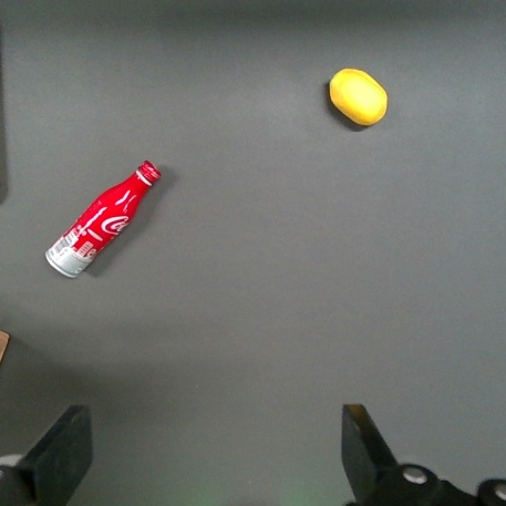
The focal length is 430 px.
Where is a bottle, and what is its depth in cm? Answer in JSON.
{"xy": [102, 221], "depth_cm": 55.0}
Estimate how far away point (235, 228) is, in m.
0.602
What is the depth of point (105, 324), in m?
0.622
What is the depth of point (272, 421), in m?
0.651
